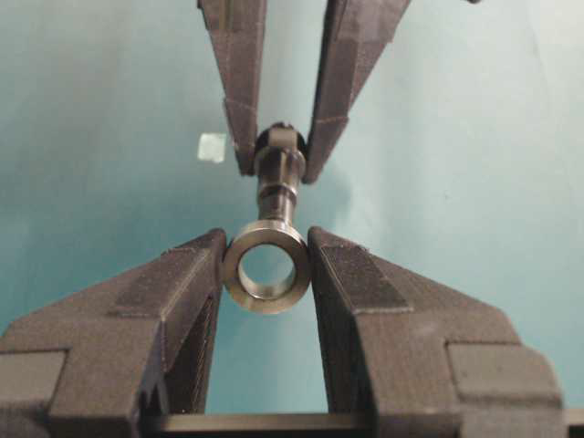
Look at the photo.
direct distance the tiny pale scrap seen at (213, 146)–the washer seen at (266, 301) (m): 0.101
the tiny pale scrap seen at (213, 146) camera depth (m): 0.242
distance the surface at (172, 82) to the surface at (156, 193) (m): 0.057
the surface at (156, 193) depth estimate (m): 0.226
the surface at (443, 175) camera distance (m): 0.258
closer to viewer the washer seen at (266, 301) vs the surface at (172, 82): washer seen at (266, 301)
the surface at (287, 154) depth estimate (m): 0.164
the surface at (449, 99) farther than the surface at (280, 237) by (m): 0.126
